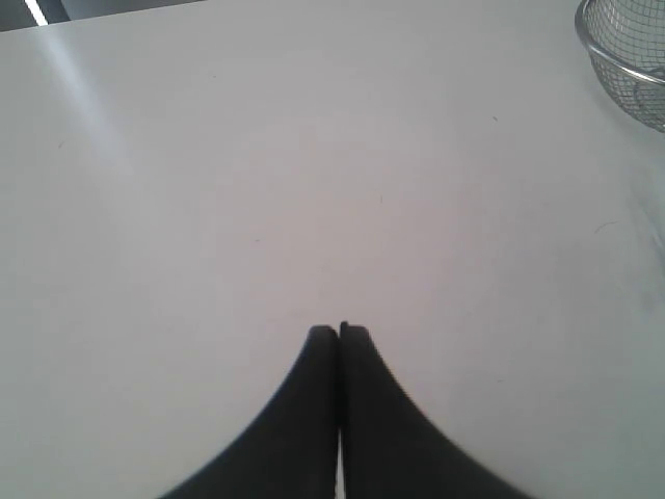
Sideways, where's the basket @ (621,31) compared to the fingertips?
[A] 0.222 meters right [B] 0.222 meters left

[A] 0.222 meters right

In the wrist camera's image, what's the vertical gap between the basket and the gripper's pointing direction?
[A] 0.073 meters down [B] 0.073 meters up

[B] 0.073 meters up

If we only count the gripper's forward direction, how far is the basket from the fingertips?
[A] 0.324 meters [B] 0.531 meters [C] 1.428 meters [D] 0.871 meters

[A] 0.324 meters

